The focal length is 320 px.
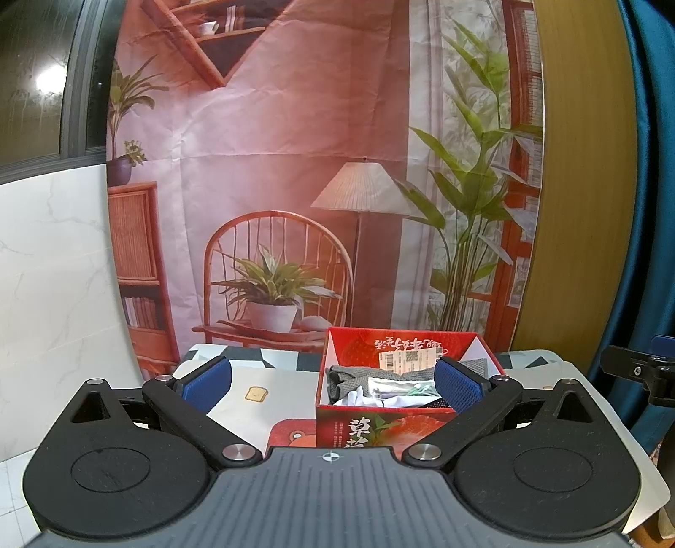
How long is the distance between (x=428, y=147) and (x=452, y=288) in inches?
14.78

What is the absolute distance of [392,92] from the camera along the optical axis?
643mm

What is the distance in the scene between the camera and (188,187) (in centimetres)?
74.1

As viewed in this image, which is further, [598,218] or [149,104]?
[149,104]

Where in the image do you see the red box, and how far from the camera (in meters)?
[379,426], 0.398 meters

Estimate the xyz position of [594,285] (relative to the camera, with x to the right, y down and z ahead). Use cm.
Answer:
(72.6, 0.2, 64.8)

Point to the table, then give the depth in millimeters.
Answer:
[270, 392], 601 millimeters

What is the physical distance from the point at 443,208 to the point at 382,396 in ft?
1.613

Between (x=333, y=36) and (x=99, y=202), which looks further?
(x=99, y=202)

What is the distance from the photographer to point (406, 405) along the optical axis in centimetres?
44.2

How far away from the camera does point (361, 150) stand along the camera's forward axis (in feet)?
2.294

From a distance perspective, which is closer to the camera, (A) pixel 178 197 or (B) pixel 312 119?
(B) pixel 312 119

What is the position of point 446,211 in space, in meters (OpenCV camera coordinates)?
(0.287, -0.183, 0.740)

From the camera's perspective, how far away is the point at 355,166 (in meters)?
0.713

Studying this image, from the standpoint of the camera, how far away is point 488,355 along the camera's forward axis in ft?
1.703

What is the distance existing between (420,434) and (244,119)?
2.499 ft

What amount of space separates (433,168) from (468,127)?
0.146 metres

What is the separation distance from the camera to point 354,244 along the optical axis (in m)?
0.784

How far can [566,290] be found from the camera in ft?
2.332

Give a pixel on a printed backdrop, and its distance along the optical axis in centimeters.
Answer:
[274,169], 72.3 centimeters
